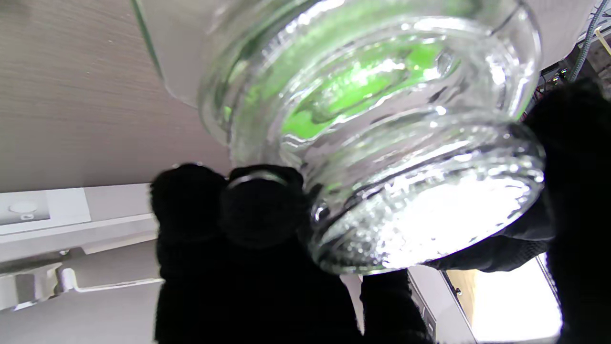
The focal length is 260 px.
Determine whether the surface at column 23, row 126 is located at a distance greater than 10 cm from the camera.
Yep.

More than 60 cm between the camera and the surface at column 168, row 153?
Nope.

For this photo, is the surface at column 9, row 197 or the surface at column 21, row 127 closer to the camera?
The surface at column 21, row 127.

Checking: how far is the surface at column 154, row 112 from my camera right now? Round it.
Around 29 cm.

